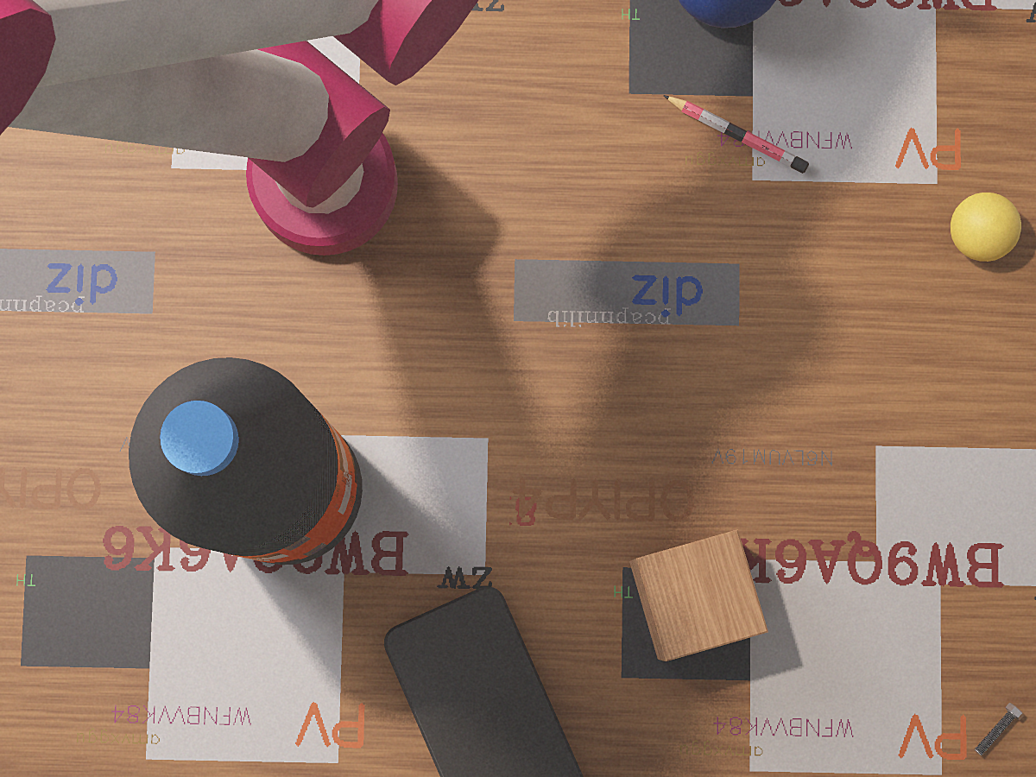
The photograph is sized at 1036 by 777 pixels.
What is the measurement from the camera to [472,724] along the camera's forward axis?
3.441ft

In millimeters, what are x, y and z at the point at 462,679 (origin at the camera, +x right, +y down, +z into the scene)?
(-32, 165, 1052)

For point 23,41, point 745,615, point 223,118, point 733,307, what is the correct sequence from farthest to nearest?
point 733,307
point 745,615
point 223,118
point 23,41

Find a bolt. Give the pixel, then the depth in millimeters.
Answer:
[999, 728], 1052 millimeters

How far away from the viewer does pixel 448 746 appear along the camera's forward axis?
1.05 m

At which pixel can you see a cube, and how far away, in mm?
(698, 596), 1009 mm

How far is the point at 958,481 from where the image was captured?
107.5 centimetres

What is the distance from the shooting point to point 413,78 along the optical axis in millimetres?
1103

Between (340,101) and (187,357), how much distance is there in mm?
235

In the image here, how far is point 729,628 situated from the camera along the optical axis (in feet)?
3.30

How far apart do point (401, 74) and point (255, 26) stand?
0.10 m

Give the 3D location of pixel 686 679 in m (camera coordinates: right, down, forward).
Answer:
(0.096, 0.166, 1.061)

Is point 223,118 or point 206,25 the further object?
point 223,118

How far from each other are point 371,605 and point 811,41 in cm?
42.3

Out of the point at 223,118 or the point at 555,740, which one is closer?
the point at 223,118

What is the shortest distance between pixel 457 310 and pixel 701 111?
0.610 feet

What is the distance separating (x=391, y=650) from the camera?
105.4cm

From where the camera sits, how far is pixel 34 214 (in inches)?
42.98

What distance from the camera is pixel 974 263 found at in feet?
3.58
